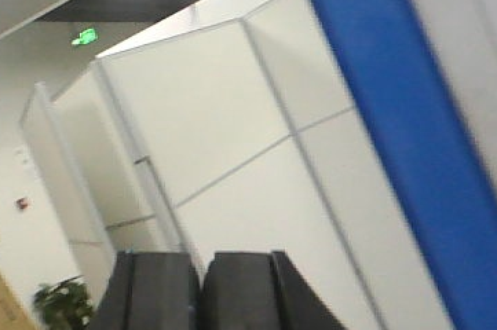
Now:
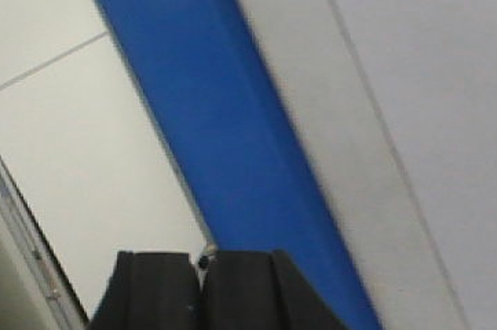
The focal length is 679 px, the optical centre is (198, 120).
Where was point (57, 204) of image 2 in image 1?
hidden
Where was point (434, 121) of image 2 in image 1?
out of view
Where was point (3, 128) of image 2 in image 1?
[202, 231]
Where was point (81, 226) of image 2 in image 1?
hidden
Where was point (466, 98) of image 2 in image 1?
out of view
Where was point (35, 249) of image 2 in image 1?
out of view
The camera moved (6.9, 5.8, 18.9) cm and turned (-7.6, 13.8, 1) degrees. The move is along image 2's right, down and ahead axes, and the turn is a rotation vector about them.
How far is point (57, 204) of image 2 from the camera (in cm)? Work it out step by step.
In image 1: hidden, so can't triangulate
Depth ≈ 241.9 cm
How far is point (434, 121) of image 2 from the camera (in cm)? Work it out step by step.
In image 1: out of view, so can't triangulate
Depth ≈ 24.4 cm
